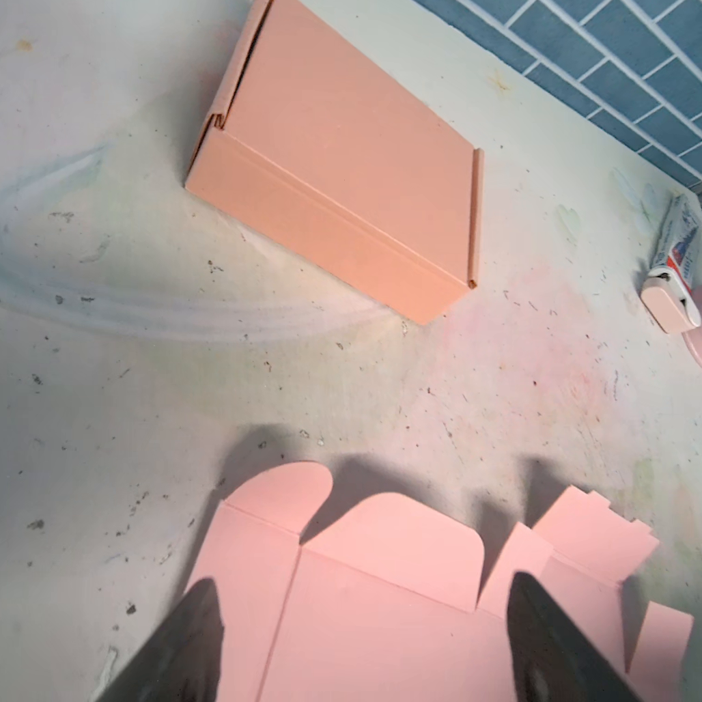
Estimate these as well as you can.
> What's the horizontal offset of the folded peach box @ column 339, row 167 from the tool tip in this view?
8 millimeters to the left
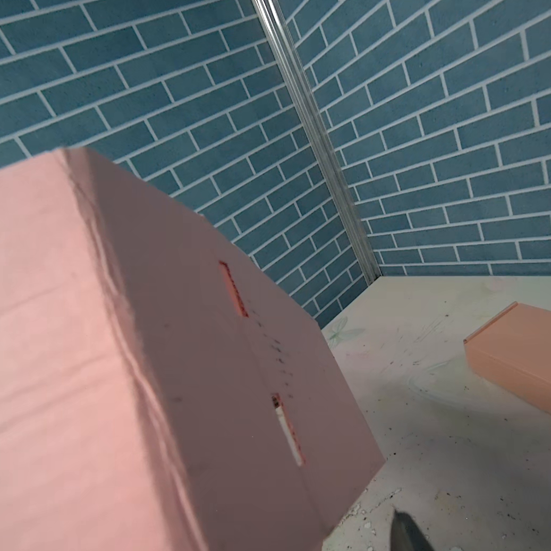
> What's the horizontal offset of the paper box @ column 101, row 391 from the tool tip in this view?
35 millimeters to the left
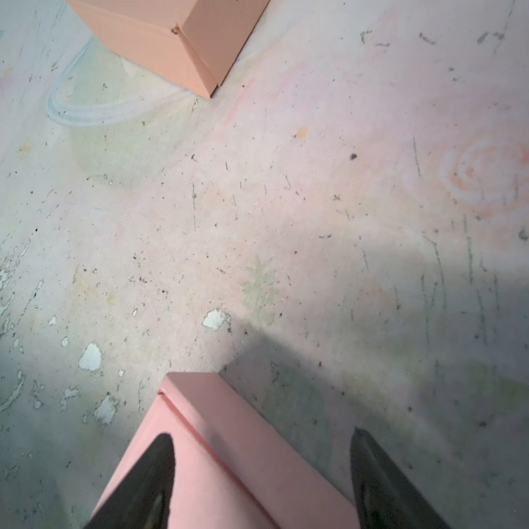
> What's the horizontal offset of the orange box @ column 175, row 41 from the tool tip in this view?
43 millimeters to the left
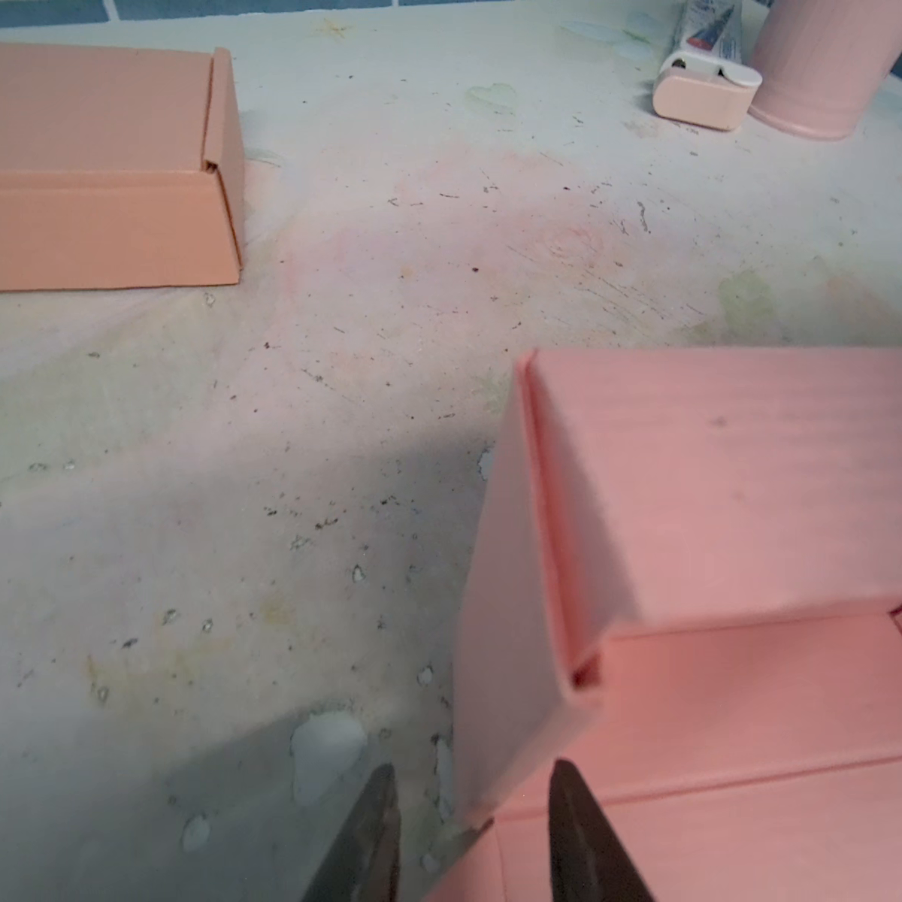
> What's the horizontal offset of the orange box @ column 1, row 156 from the tool tip in this view?
163 millimeters to the left
